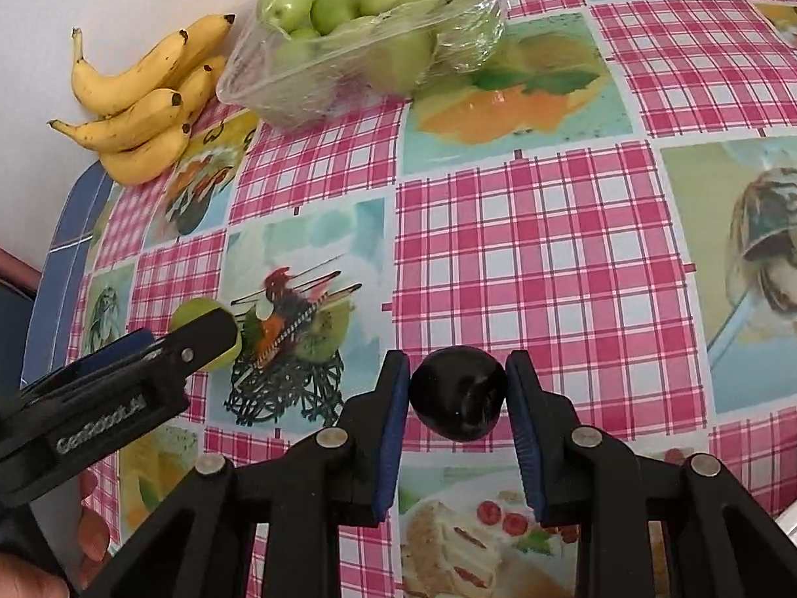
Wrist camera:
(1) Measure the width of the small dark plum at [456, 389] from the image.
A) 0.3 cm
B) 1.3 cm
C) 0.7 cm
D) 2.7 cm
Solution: D) 2.7 cm
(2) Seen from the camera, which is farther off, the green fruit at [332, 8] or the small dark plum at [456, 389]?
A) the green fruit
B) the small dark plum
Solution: A) the green fruit
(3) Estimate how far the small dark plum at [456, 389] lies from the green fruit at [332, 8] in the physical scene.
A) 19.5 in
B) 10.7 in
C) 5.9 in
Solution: B) 10.7 in
